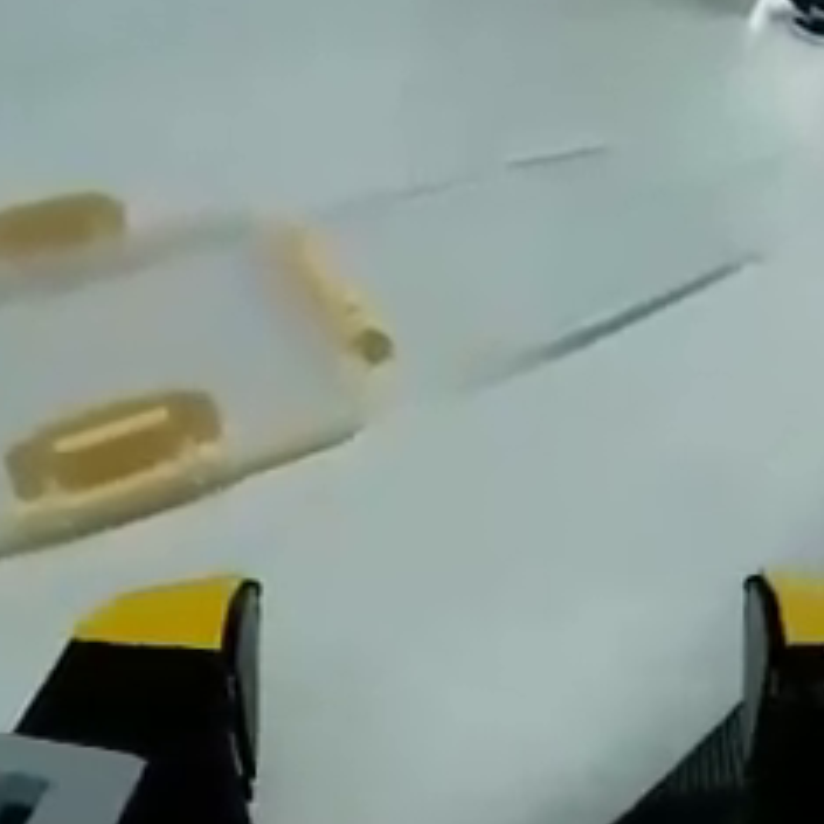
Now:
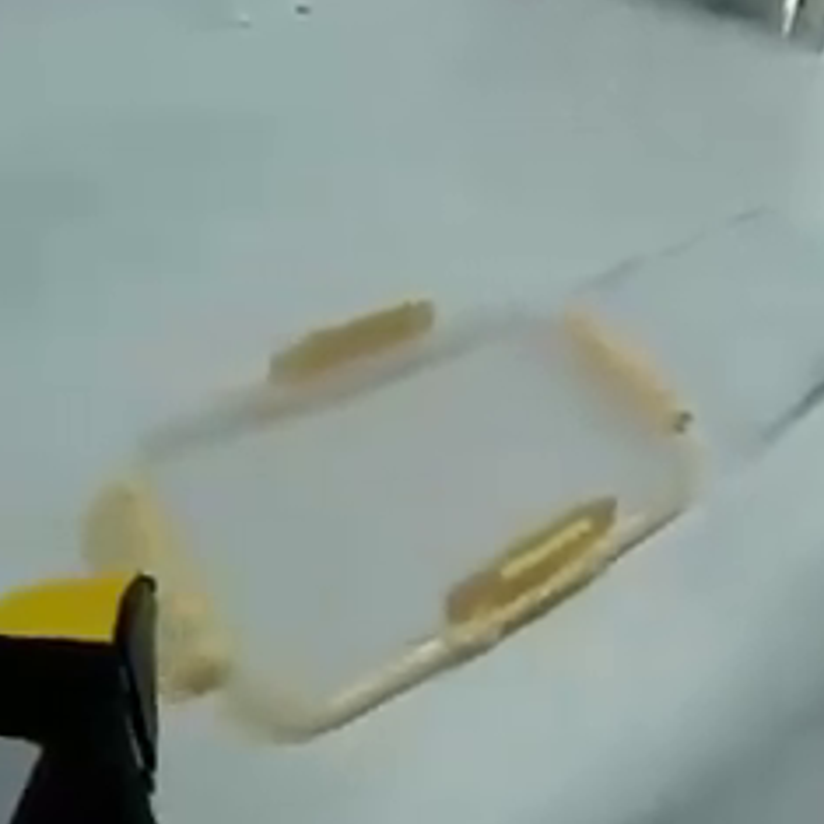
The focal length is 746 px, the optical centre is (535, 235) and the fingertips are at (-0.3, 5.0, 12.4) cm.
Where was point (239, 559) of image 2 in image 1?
out of view
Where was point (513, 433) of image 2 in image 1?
[185, 335]
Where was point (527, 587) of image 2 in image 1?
[109, 474]
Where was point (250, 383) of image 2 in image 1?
out of view
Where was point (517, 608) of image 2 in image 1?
[109, 497]
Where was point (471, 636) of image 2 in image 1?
[64, 517]
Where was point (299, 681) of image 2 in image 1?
out of view
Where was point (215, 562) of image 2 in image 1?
out of view
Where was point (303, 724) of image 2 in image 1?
out of view
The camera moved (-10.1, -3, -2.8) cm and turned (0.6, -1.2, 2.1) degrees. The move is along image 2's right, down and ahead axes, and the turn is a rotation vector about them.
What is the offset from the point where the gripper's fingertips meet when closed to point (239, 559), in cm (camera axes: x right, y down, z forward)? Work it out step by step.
Match in image 1: out of view, so can't triangulate
Estimated depth ≈ 18.7 cm
Right of the camera ≈ -8.5 cm
Down from the camera ≈ 9.3 cm
Offset = (right, down, depth) − fingertips = (-8.5, 9.3, 18.7) − (-0.3, 5.0, 12.4) = (-8.2, 4.3, 6.3) cm
Between the fingers? no
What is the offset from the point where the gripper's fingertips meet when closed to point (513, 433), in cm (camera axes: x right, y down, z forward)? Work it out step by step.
Match in image 1: (185, 335)
Lens distortion: too large to triangulate
Estimated depth ≈ 25.4 cm
Right of the camera ≈ -0.8 cm
Down from the camera ≈ 6.9 cm
Offset = (right, down, depth) − fingertips = (-0.8, 6.9, 25.4) − (-0.3, 5.0, 12.4) = (-0.5, 1.9, 13.0) cm
Between the fingers? no
